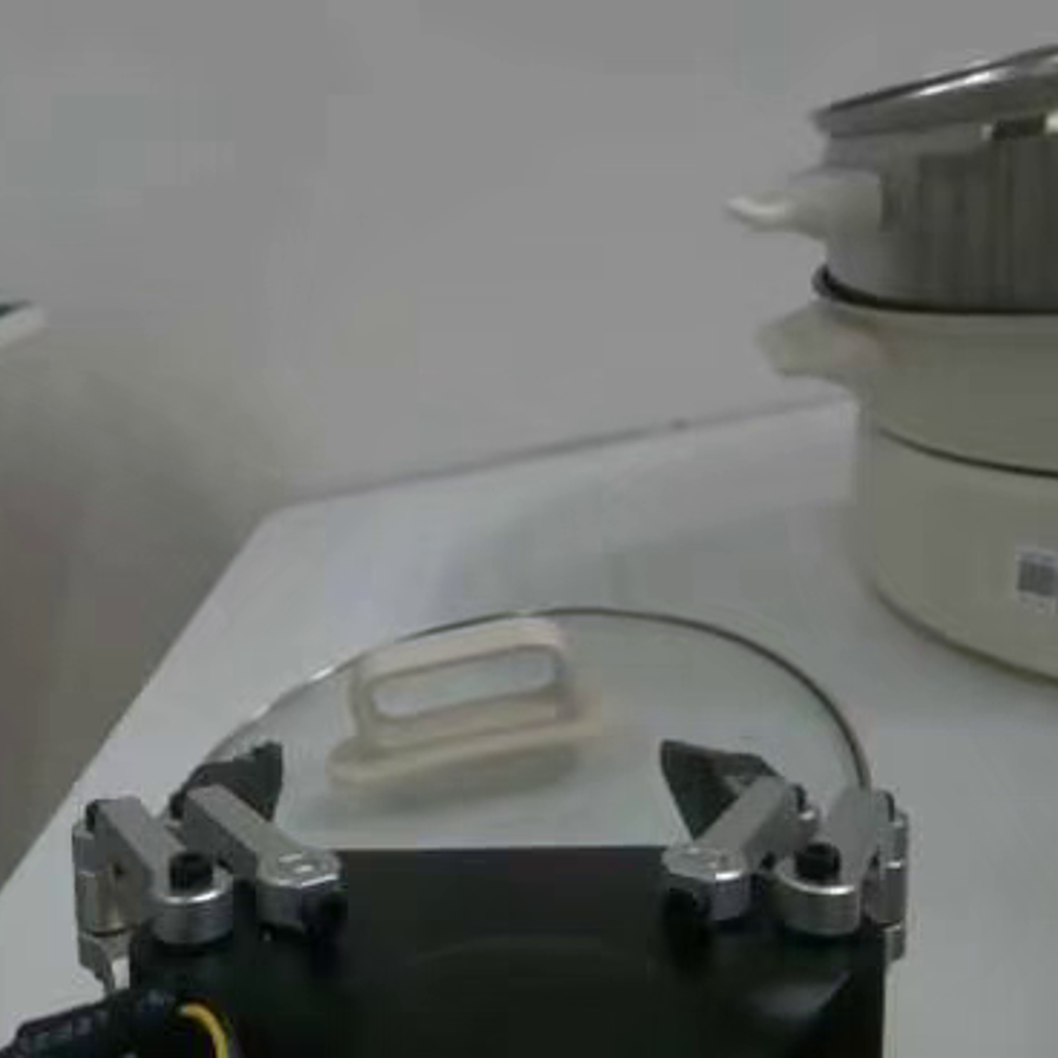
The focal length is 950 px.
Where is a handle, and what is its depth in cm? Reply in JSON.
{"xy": [829, 199], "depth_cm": 35.9}
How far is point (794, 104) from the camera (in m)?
0.66
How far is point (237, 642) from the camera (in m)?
0.57
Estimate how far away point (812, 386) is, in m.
0.72
